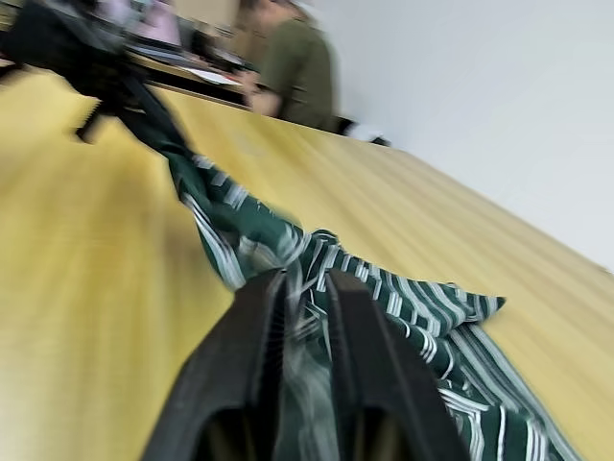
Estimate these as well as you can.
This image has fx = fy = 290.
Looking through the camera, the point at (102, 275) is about 23 centimeters away.
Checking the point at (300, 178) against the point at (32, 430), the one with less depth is the point at (32, 430).
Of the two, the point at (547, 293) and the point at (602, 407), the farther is the point at (547, 293).
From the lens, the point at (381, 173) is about 73 centimeters away.
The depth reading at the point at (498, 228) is 64 centimeters.
